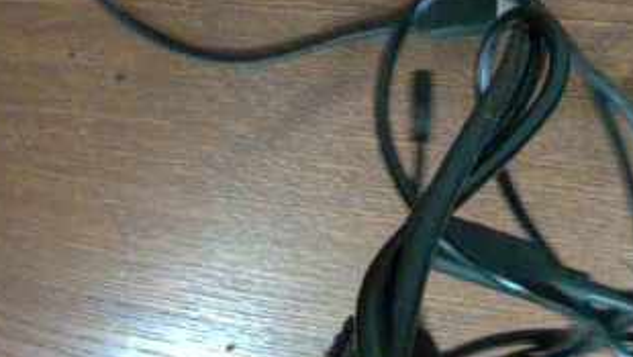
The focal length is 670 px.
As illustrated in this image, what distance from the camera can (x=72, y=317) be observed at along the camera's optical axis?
316 mm

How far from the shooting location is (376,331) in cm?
8.5

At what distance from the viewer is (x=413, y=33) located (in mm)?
219

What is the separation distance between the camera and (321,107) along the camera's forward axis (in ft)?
0.787

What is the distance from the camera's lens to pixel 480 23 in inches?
8.16

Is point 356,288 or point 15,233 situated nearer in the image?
point 356,288

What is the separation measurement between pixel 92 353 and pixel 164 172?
3.97 inches

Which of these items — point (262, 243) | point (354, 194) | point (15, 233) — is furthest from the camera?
point (15, 233)

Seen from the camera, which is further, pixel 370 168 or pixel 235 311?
pixel 235 311

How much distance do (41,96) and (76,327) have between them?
4.15 inches

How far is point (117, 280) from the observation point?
299 millimetres

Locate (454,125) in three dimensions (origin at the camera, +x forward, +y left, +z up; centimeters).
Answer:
(22.4, -4.8, 1.8)

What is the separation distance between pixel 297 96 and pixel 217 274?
0.277 ft

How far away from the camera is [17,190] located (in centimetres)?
30.3

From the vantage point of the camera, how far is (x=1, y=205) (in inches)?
12.18

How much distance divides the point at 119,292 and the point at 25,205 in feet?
0.183

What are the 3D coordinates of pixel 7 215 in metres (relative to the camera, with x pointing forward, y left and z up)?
(0.310, 0.134, -0.015)

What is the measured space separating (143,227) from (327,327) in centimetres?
8.6

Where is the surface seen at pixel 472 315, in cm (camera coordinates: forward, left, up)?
(24.4, -5.8, -5.0)

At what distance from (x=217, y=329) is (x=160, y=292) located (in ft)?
0.095

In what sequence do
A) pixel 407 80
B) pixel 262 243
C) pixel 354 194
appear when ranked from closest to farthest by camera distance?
pixel 407 80 → pixel 354 194 → pixel 262 243

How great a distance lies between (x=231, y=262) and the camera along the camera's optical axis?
0.275 meters

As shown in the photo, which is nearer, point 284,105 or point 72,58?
point 284,105
